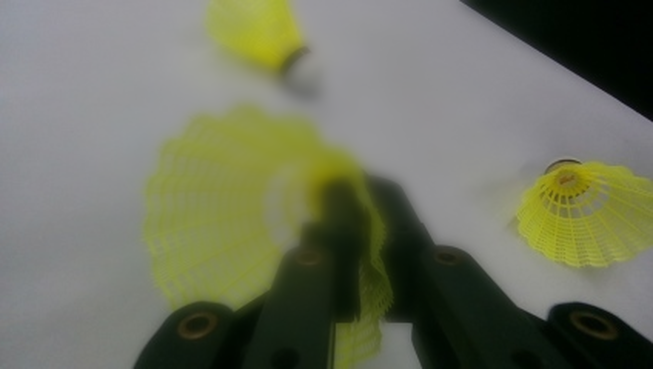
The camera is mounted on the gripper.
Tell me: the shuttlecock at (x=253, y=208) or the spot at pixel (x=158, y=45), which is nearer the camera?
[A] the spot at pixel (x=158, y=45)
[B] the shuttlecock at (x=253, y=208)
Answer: B
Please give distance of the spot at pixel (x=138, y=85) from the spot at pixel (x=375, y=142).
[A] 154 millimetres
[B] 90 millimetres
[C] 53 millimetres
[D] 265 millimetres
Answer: A
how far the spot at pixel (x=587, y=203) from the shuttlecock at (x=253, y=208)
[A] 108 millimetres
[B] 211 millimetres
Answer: B
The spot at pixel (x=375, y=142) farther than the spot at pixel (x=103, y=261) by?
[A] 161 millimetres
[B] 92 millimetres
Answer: B
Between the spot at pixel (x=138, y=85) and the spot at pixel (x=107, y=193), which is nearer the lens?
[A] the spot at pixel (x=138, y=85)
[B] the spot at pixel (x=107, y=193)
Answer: B
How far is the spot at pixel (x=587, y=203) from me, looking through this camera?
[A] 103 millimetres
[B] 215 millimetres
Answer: B
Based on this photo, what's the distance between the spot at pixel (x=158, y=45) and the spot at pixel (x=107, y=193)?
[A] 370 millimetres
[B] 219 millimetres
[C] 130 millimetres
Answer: C
